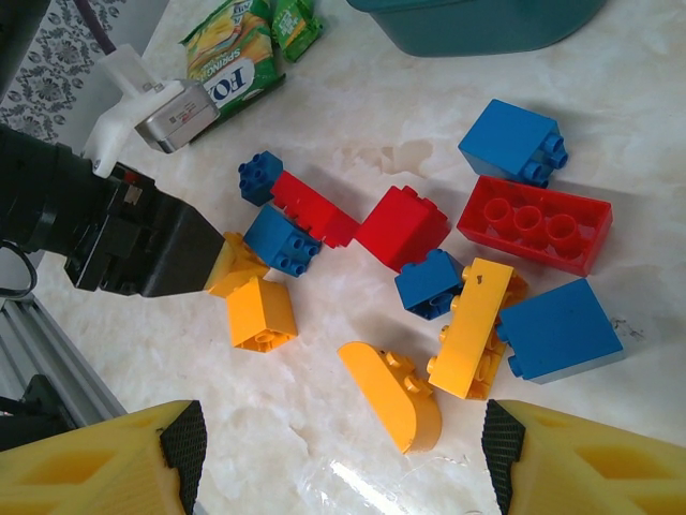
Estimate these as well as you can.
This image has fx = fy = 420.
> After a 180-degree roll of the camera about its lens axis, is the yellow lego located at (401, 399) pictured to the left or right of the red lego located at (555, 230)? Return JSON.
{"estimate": "right"}
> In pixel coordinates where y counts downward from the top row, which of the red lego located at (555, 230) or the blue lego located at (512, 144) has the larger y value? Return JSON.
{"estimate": "the red lego"}
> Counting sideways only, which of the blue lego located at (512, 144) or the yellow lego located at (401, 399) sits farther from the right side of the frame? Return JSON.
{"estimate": "the yellow lego"}
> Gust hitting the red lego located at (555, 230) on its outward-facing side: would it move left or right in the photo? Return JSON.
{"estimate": "left"}
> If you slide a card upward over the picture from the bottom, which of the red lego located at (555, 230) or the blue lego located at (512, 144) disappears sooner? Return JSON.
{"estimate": "the red lego"}
